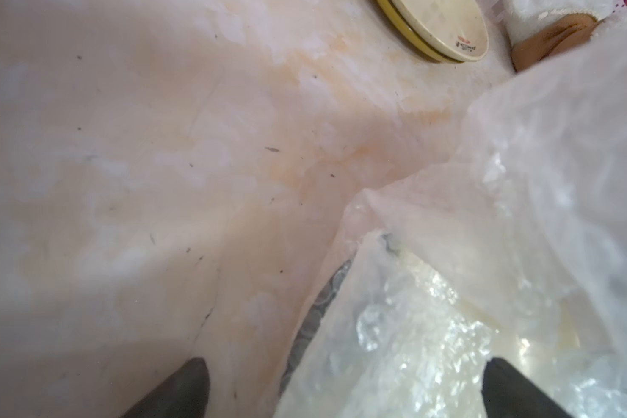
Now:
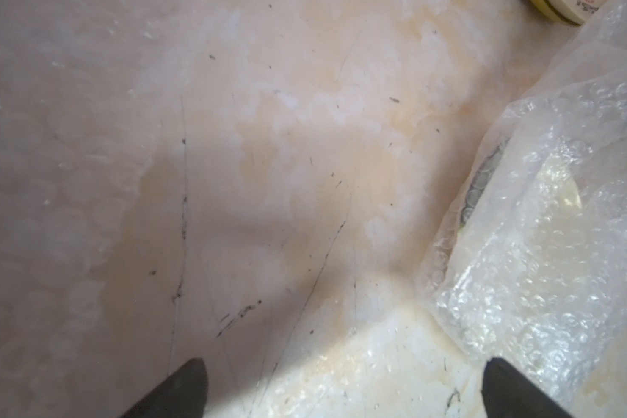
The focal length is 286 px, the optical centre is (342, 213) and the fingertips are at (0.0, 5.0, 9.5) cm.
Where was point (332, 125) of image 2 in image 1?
[184, 189]
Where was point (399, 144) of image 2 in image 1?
[284, 198]
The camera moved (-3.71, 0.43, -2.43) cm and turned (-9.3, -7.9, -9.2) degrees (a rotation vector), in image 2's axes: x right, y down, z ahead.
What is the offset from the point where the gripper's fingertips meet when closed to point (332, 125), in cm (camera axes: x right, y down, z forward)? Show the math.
Match in image 1: (184, 189)
Lens distortion: small
With the camera's turn undone = (184, 189) rotated by (9.3, 7.9, 9.2) degrees = (237, 123)
Disparity in x = 237 - 332 = -95 px
Pixels from centre = 237 - 342 = -105 px
Depth = (focal length × move right - pixels from centre × move ahead) / disparity = (286 × (-3.71) - (-105) × (-2.43)) / (-95) = (-1061.06 - 255.15) / (-95) = -1316.21 / (-95) = 13.9 cm
Right of the camera ≈ -0.5 cm
Down from the camera ≈ -4.0 cm
From the fingertips = (right, down, depth) - fingertips = (-0.5, -4.0, 13.9) - (0.0, 5.0, 9.5) = (-0.5, -9.0, 4.4) cm
Would the fingertips close on that exact spot? no
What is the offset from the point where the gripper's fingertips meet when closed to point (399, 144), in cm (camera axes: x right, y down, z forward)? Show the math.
Match in image 1: (284, 198)
Lens distortion: small
With the camera's turn undone = (284, 198) rotated by (9.3, 7.9, 9.2) degrees = (330, 145)
Disparity in x = 330 - 399 = -69 px
Pixels from centre = 330 - 342 = -12 px
Depth = (focal length × move right - pixels from centre × move ahead) / disparity = (286 × (-3.71) - (-12) × (-2.43)) / (-69) = (-1061.06 - 29.16) / (-69) = -1090.22 / (-69) = 15.8 cm
Right of the camera ≈ 3.1 cm
Down from the camera ≈ -3.6 cm
From the fingertips = (right, down, depth) - fingertips = (3.1, -3.6, 15.8) - (0.0, 5.0, 9.5) = (3.1, -8.6, 6.3) cm
Would the fingertips close on that exact spot? no
